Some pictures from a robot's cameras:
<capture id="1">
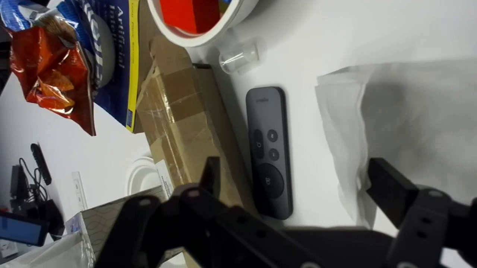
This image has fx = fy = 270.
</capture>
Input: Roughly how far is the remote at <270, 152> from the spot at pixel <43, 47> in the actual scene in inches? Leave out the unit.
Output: 13.0
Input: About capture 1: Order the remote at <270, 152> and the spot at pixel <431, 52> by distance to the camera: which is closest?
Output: spot at pixel <431, 52>
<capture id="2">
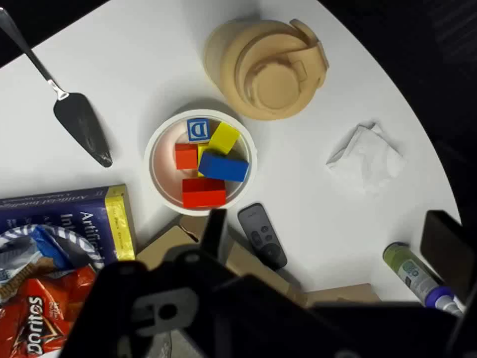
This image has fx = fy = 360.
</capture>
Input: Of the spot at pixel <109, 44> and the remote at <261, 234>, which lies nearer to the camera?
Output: spot at pixel <109, 44>
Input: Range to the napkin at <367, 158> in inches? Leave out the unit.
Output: 23.1
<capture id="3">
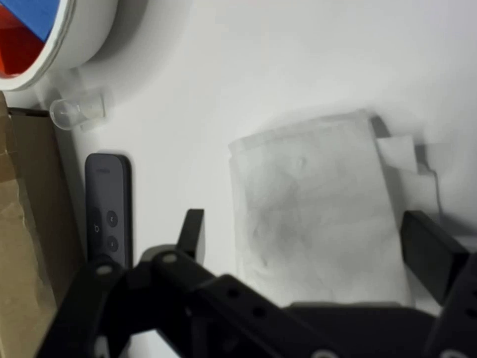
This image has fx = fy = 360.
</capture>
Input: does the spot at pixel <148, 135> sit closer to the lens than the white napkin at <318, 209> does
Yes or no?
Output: No
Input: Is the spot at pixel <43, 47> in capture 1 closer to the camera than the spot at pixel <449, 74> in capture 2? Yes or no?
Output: Yes
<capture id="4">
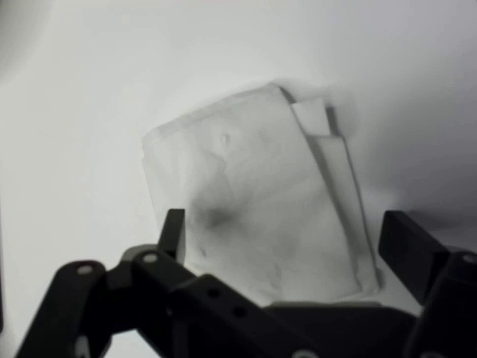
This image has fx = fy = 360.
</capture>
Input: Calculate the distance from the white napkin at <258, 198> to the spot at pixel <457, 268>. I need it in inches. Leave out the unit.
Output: 3.2
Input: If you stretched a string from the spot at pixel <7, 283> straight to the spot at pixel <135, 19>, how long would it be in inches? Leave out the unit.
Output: 8.3
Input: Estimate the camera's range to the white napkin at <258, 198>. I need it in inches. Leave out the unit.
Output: 6.8
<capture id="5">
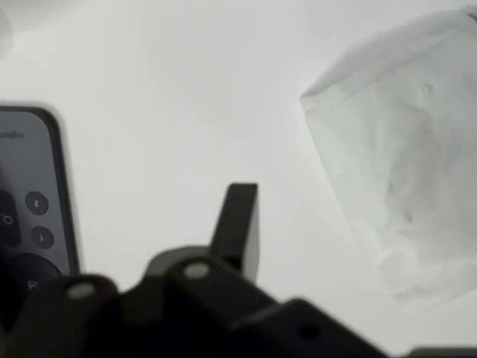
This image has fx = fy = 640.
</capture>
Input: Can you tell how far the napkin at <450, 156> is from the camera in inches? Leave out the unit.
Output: 10.2
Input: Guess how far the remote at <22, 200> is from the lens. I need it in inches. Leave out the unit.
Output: 13.9
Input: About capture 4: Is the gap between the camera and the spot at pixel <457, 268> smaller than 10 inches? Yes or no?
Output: Yes
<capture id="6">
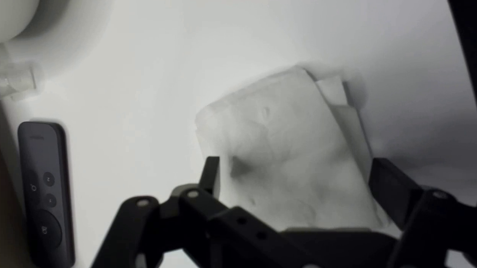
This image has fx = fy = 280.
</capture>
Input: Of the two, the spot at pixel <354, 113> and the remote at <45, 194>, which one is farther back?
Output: remote at <45, 194>
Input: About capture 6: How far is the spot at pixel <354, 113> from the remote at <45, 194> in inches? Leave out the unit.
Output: 10.5
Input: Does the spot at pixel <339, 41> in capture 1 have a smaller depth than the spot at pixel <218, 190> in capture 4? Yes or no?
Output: No
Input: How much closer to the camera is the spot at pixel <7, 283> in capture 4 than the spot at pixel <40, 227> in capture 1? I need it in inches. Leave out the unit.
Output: 30.2
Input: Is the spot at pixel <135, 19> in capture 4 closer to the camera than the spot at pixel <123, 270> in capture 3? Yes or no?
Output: No
